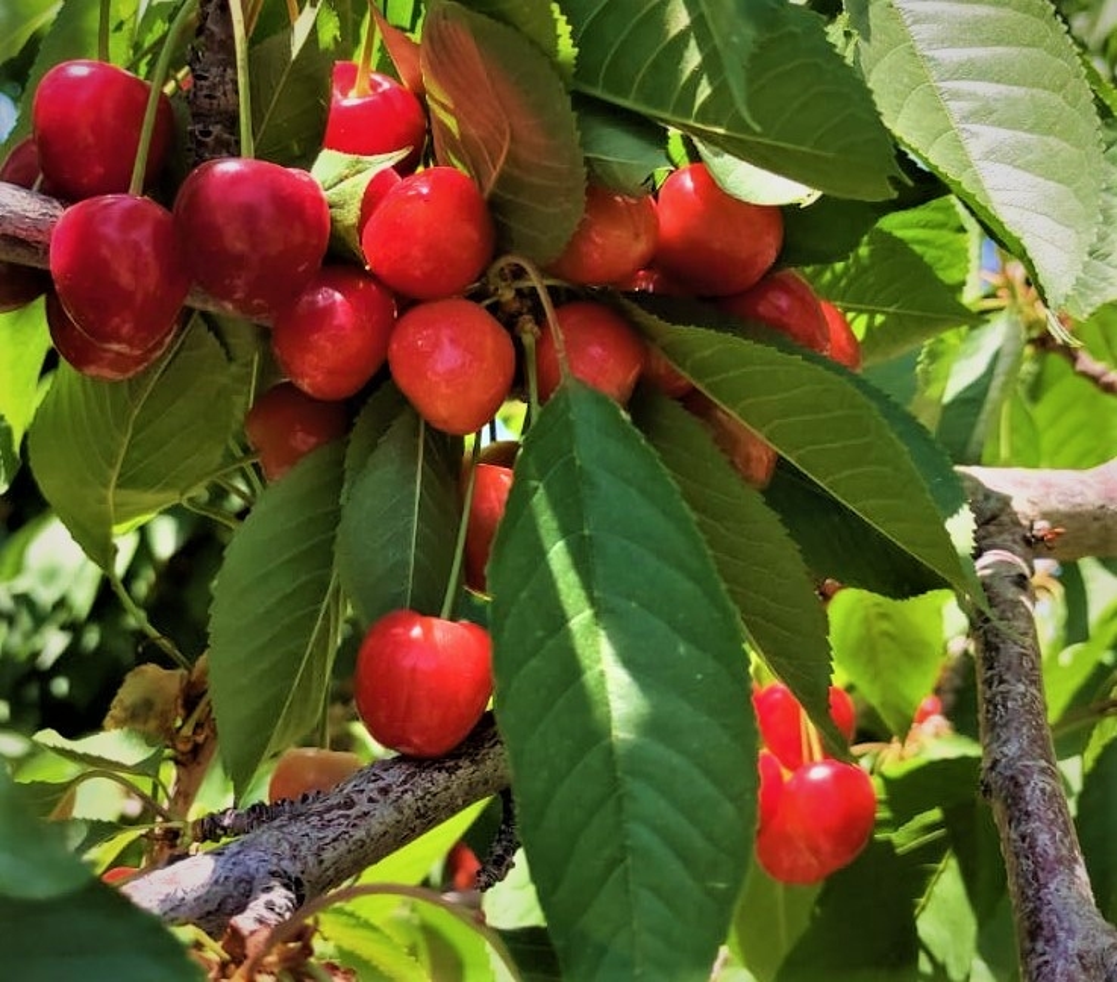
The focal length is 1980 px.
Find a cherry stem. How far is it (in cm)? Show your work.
Location: (461, 534)
Opposite edges: (446, 619), (479, 431)
Size in the image = √((479 − 446)² + (619 − 431)²) = 191 px
Real size ≈ 3.0 cm
Depth = focal length × real size ÷ size in the image = 1980 × 3.0 ÷ 191 = 31.1 cm
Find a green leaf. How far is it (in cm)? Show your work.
Location: (747, 553)
Opposite edges: (647, 393), (835, 741)
Size in the image = √((835 − 647)² + (741 − 393)²) = 396 px
Real size ≈ 6.2 cm
Depth = focal length × real size ÷ size in the image = 1980 × 6.2 ÷ 396 = 31.0 cm
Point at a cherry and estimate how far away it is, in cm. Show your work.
Location: (118, 272)
Opposite edges: (94, 197), (147, 352)
Size in the image = √((147 − 94)² + (352 − 197)²) = 164 px
Real size ≈ 2.4 cm
Depth = focal length × real size ÷ size in the image = 1980 × 2.4 ÷ 164 = 29.0 cm
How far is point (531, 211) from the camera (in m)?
0.308
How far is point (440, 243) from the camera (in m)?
0.307
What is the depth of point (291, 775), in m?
0.351
